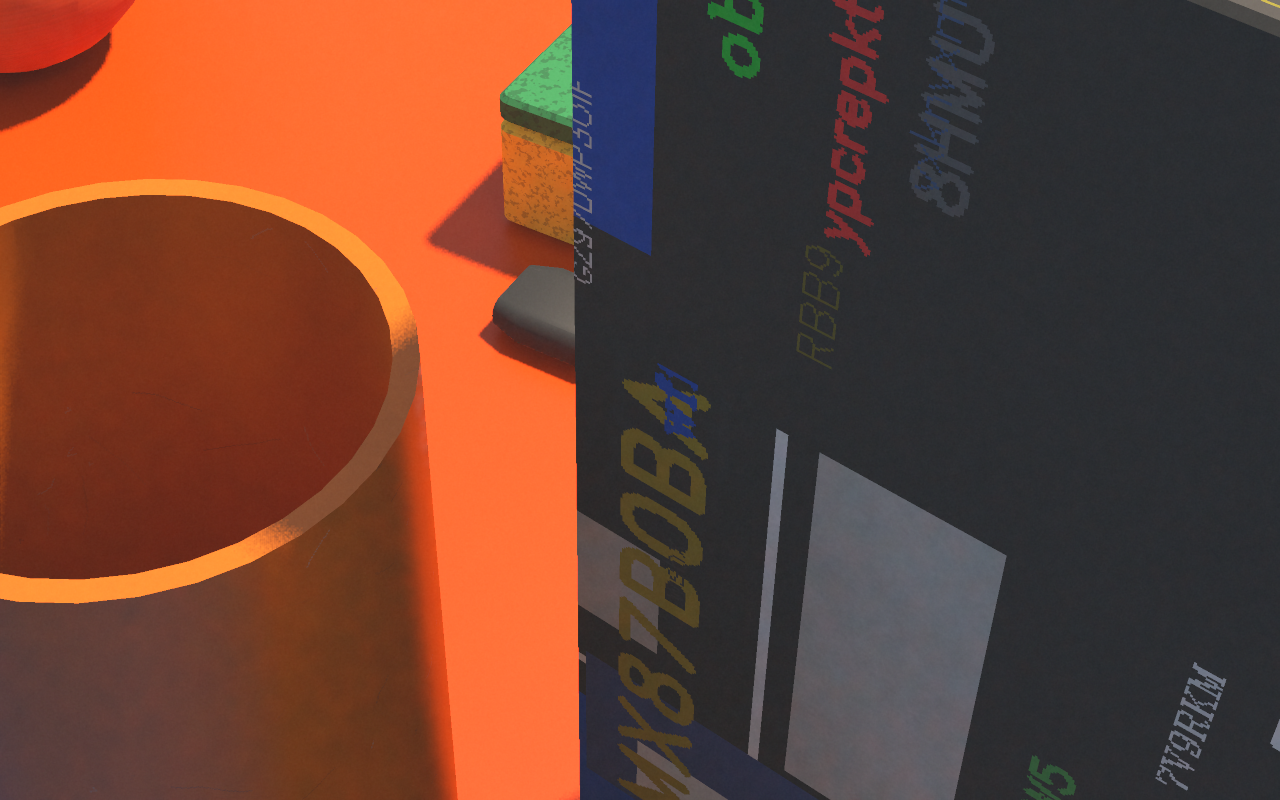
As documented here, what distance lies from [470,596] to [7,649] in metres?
0.146

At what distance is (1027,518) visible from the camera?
0.198 m

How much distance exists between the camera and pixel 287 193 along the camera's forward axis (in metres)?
0.421

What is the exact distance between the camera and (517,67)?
0.453 m

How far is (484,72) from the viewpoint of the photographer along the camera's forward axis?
45.2 centimetres

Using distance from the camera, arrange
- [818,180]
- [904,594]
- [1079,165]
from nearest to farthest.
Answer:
1. [1079,165]
2. [818,180]
3. [904,594]

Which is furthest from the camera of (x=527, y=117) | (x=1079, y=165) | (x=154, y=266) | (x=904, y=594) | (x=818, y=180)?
(x=527, y=117)

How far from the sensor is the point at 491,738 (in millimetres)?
325

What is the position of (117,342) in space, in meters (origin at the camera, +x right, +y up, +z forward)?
(-0.066, 0.007, 0.257)

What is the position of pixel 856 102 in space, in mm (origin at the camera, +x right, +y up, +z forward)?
(19, 26, 181)

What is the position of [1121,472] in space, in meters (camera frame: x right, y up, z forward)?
(0.044, -0.007, 0.186)

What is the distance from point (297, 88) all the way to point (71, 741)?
0.255 meters

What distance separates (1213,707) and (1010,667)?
0.077 feet

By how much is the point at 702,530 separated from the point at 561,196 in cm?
17.6

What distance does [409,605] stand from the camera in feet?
0.762

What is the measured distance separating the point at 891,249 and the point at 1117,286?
2.3 centimetres

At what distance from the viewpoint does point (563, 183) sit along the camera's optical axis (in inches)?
15.66

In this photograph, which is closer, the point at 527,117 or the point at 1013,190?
the point at 1013,190

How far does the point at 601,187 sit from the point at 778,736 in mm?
77

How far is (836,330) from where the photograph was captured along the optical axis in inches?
7.89

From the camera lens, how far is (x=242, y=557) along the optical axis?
0.202m

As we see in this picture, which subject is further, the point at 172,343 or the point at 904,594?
the point at 172,343

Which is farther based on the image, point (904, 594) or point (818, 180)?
point (904, 594)
